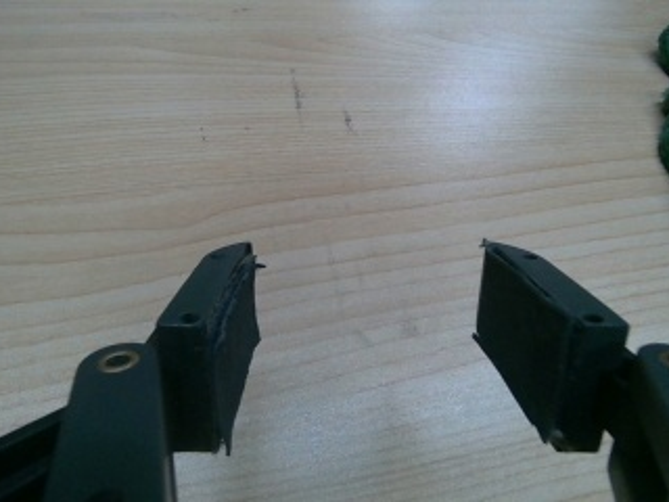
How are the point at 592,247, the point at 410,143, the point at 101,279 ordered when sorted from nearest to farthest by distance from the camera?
1. the point at 101,279
2. the point at 592,247
3. the point at 410,143

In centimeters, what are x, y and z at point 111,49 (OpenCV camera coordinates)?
(-10.9, -9.9, 21.7)

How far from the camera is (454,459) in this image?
0.430 ft

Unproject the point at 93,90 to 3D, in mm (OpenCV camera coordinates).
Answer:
(-109, -72, 200)

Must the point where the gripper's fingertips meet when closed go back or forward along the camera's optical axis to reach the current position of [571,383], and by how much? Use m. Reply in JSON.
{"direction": "back", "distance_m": 0.041}

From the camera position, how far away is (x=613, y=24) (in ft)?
0.911

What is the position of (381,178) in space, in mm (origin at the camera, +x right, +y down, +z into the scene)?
(19, -30, 188)

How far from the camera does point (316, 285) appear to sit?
158 millimetres

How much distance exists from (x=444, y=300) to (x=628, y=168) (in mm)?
118

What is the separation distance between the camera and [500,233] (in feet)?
0.587

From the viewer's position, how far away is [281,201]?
176 millimetres

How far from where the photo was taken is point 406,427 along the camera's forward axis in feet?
0.441

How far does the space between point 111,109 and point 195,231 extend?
0.078 metres

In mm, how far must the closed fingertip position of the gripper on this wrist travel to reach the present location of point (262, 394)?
50

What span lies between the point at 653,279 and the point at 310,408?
13.8 cm

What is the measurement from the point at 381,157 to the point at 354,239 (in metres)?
0.045

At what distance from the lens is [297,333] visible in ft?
0.483

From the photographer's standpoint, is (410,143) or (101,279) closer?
(101,279)

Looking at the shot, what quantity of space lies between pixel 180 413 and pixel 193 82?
0.177m

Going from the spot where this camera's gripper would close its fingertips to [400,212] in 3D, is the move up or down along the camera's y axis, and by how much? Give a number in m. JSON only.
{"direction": "up", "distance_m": 0.023}

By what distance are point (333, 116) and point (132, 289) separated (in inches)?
4.53

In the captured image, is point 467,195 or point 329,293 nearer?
point 329,293

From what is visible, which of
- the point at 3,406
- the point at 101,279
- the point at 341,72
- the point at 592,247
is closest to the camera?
the point at 3,406

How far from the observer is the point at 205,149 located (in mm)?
187

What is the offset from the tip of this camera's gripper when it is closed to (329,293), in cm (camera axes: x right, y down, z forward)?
(-0.8, 0.7, 4.3)

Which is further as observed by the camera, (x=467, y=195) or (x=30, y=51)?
(x=30, y=51)

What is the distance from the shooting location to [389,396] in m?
0.139
